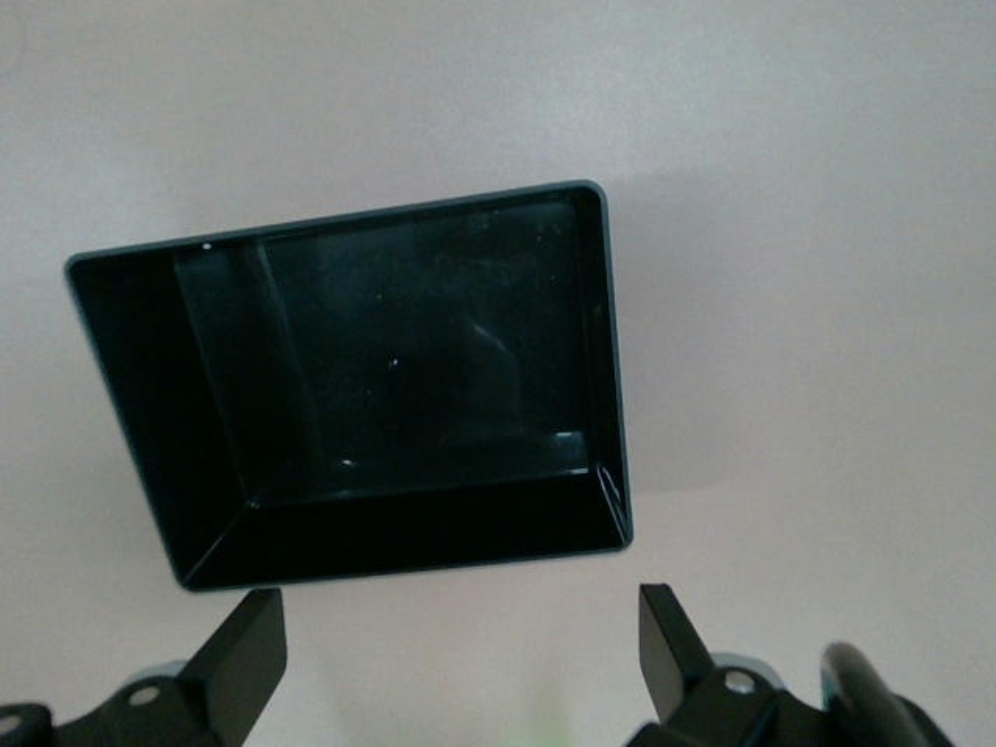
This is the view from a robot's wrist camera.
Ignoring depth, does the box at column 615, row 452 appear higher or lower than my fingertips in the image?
In the image, the box at column 615, row 452 appears higher than the fingertips.
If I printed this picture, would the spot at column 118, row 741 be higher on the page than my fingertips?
No.
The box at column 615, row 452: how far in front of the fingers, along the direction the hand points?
The axial distance from the jaws to the box is 24.9 cm.
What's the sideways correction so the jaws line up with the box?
Measured sideways from the fingers, the position of the box is 9.1 cm to the right.
